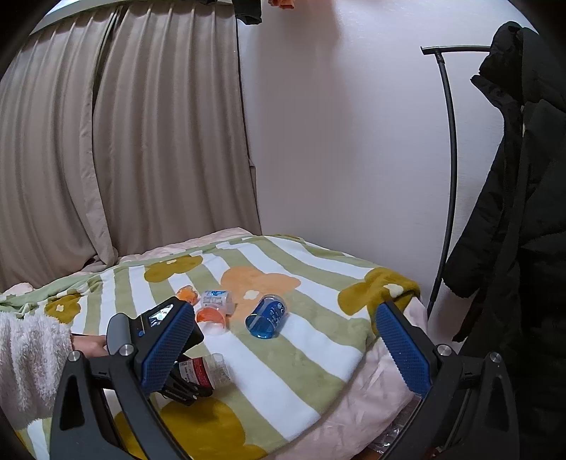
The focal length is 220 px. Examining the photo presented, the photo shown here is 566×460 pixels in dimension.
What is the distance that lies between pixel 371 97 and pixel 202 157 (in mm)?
994

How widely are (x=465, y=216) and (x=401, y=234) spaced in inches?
9.62

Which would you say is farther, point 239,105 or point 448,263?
point 239,105

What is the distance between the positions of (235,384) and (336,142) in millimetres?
850

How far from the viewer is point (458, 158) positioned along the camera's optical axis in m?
0.444

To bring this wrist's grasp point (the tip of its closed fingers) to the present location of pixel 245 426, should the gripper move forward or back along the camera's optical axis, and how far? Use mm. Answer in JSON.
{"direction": "forward", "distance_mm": 104}

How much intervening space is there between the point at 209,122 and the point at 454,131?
49.47 inches

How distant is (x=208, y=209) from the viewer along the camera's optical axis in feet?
4.199

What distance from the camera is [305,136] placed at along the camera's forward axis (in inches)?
35.48

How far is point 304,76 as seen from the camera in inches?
30.61

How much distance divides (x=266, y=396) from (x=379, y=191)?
703mm

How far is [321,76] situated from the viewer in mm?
714

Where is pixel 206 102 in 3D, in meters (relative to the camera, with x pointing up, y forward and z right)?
(0.860, 1.080, -0.476)

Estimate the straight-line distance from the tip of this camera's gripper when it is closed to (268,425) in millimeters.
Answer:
264

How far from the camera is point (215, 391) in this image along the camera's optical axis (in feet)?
0.951

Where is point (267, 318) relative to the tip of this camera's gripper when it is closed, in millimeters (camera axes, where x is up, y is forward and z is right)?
(-112, 273, -32)

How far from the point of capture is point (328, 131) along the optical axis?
79.6 cm

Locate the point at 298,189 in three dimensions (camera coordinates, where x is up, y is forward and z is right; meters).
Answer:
(0.254, 1.038, 0.073)

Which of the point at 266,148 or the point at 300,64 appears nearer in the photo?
the point at 300,64

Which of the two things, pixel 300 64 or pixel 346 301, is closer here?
pixel 346 301

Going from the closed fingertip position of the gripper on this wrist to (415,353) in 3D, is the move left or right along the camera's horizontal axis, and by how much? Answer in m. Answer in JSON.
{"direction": "right", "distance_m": 0.056}

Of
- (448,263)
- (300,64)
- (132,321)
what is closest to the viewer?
(132,321)

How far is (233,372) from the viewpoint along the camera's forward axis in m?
0.333

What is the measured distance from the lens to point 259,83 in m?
1.011

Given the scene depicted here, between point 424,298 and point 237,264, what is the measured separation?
26.65 inches

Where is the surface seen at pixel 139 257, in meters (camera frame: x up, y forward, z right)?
(-0.079, 0.961, -0.754)

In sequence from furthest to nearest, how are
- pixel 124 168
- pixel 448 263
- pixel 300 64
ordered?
pixel 124 168
pixel 300 64
pixel 448 263
